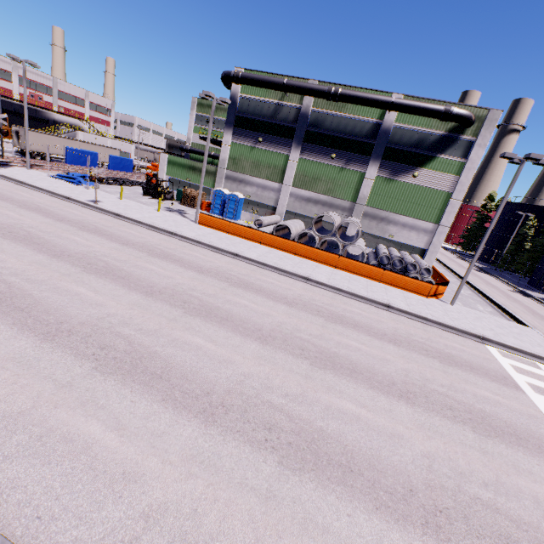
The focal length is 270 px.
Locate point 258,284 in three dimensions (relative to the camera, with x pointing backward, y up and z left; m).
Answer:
(-14.75, -0.67, 0.71)

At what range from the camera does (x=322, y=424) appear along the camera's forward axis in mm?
6883

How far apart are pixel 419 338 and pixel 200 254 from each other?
13.0m

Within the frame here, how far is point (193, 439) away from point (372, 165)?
27.5m

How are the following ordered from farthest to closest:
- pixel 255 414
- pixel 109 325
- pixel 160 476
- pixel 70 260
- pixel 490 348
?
pixel 490 348
pixel 70 260
pixel 109 325
pixel 255 414
pixel 160 476

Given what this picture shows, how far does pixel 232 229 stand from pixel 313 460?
745 inches

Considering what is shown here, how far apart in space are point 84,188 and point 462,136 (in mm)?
35361

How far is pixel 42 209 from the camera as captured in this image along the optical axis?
1784 centimetres

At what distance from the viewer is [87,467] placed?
187 inches

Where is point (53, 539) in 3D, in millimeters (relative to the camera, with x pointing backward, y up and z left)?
(-3838, -3772, 3076)

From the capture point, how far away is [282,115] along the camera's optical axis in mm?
28203

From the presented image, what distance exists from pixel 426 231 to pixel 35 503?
30100 millimetres

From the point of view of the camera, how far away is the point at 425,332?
1405 cm

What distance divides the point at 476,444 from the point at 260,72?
3302cm

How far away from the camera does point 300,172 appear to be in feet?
94.8

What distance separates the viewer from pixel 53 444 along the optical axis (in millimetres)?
4973

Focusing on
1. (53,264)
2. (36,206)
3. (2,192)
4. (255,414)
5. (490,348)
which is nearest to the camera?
(255,414)

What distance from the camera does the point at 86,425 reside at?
214 inches

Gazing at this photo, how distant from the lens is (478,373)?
1134cm

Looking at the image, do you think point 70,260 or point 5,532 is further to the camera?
point 70,260

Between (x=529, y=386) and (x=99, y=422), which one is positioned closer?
(x=99, y=422)

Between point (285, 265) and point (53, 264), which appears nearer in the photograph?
point (53, 264)

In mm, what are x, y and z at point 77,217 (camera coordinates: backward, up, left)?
(-18156, 3660, 12965)
